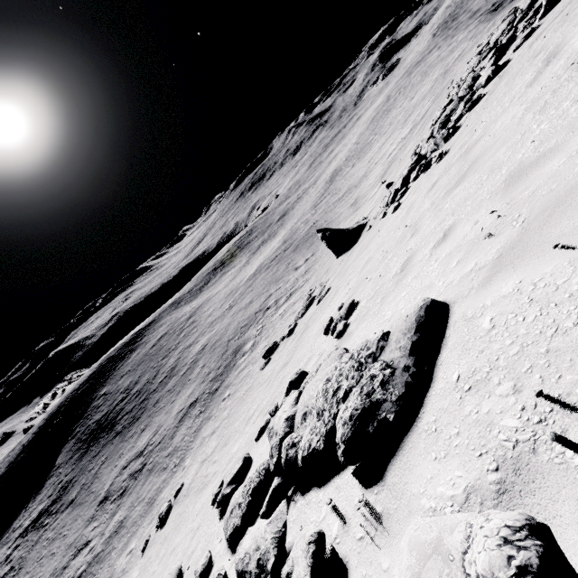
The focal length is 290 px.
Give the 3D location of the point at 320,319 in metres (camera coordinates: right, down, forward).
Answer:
(1.27, 1.23, 11.75)

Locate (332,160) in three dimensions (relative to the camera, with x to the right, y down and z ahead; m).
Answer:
(9.95, -29.22, 65.62)

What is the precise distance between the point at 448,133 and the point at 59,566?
3639cm

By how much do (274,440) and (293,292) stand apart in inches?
689

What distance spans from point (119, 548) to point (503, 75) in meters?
28.4

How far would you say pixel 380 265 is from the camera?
809 centimetres

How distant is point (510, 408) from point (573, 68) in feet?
20.5

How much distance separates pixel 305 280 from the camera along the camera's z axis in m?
22.1

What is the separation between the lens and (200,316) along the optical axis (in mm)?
40844

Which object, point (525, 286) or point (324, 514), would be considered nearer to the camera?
point (525, 286)

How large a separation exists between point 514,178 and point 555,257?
90.3 inches

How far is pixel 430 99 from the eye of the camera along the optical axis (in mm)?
28938

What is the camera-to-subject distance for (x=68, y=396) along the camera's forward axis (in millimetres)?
53562

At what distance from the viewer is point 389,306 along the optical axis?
523 centimetres

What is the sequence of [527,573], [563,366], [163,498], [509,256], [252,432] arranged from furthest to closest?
[163,498]
[252,432]
[509,256]
[563,366]
[527,573]

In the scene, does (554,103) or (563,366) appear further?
(554,103)

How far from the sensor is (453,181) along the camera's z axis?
6.72 meters

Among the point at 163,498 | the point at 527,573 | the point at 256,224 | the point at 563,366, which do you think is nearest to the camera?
the point at 527,573

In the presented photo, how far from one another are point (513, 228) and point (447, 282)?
0.90 meters

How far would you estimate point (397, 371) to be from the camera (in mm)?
3043

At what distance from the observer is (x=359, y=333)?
5871 millimetres

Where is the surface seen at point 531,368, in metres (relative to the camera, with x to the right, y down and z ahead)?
(1.60, 0.53, 1.91)

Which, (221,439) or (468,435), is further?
(221,439)
